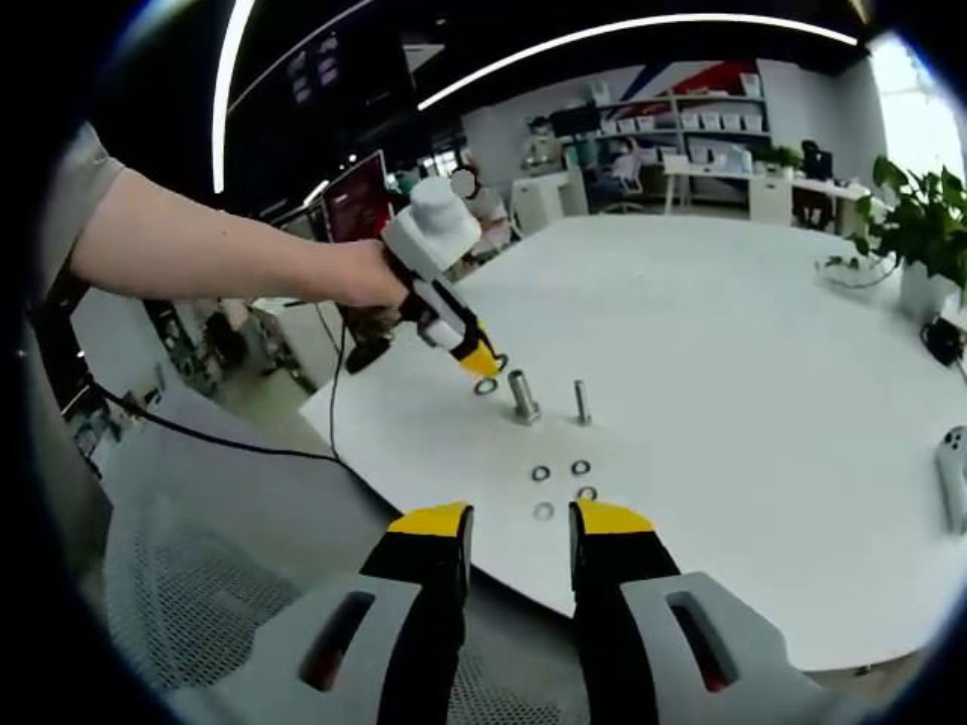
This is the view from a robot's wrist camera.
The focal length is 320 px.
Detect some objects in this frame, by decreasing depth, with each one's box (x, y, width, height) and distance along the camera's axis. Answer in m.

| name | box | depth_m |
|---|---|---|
| computer monitor | [550, 104, 50, 33] | 2.996 |
| computer monitor | [322, 151, 71, 92] | 0.740 |
| metal washer | [474, 378, 25, 18] | 0.456 |
| metal bolt | [508, 370, 33, 56] | 0.365 |
| metal bolt | [574, 381, 18, 45] | 0.345 |
| metal washer | [533, 501, 22, 20] | 0.276 |

